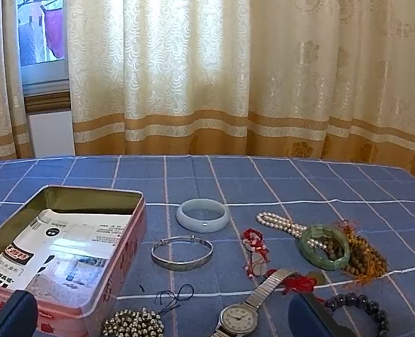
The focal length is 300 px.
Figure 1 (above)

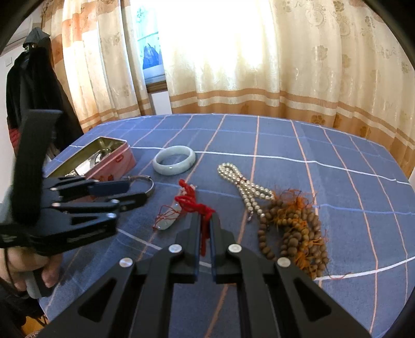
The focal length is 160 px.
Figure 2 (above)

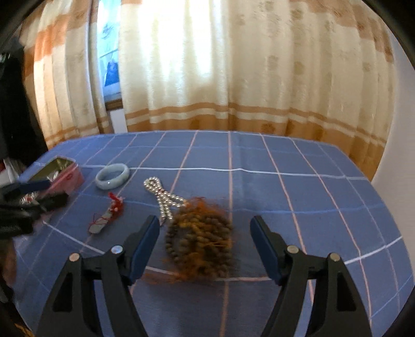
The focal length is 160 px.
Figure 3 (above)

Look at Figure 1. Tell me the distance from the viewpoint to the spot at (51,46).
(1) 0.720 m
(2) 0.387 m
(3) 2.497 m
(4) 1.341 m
(4)

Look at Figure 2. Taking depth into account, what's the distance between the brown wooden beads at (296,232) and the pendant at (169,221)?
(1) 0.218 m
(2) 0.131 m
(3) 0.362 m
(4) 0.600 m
(2)

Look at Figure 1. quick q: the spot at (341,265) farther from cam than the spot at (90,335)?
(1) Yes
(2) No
(1)

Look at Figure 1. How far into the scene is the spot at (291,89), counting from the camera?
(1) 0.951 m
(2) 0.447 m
(1)

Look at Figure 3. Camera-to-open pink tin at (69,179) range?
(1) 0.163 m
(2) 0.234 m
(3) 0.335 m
(2)

